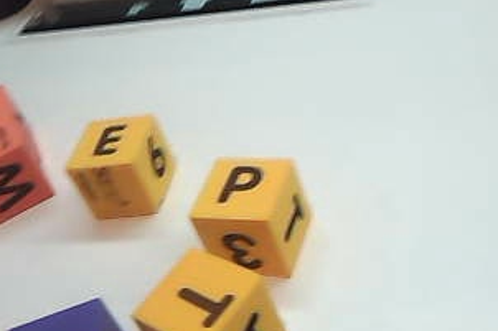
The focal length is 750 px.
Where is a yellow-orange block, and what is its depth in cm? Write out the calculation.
Position in the image: (121, 163)
Endpoints: (68, 173), (175, 161)
Apparent span = sqrt((175 - 68)^2 + (173 - 161)^2) = 108 px
Physical span: about 7.6 cm
Distance = focal length * physical span / apparent span = 750 * 7.6 / 108 = 52.8 cm
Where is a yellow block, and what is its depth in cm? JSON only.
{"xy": [213, 325], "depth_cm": 36.2}
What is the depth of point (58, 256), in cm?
50.6
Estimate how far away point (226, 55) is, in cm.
65.1
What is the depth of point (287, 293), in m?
0.429
